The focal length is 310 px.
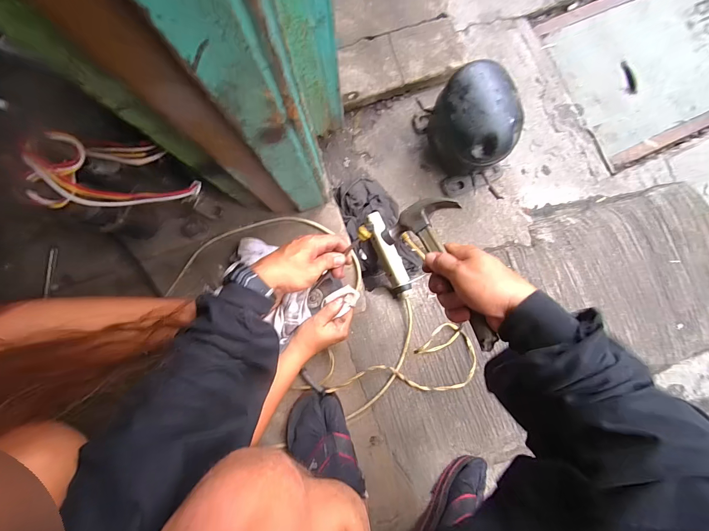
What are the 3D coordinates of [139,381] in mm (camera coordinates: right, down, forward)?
(-213, 115, 304)

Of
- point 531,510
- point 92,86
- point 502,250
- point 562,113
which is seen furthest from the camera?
point 562,113

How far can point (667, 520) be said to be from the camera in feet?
0.675

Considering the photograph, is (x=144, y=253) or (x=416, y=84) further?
(x=416, y=84)

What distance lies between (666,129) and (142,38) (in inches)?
54.18

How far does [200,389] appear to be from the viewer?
1.027ft

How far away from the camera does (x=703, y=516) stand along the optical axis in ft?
0.657

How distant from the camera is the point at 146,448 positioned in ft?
0.857

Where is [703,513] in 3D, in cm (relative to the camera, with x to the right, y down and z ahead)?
(22.8, 16.2, 20.1)

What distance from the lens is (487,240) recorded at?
693 mm

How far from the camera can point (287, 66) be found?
22.6 cm

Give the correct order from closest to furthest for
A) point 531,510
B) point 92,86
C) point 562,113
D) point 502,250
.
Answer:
point 92,86 → point 531,510 → point 502,250 → point 562,113

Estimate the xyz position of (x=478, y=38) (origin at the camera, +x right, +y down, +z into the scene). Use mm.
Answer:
(359, -657, 889)

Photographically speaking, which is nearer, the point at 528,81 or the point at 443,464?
the point at 443,464

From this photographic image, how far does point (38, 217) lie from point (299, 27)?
0.574 meters

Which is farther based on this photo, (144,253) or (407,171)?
(407,171)

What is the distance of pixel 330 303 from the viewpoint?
19.27 inches

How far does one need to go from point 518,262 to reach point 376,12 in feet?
2.066

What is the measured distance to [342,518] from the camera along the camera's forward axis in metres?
0.249

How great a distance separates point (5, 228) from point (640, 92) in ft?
5.397

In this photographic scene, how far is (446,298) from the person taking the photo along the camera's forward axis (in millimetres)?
363

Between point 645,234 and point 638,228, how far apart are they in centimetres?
2.9

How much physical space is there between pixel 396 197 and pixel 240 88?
506 millimetres
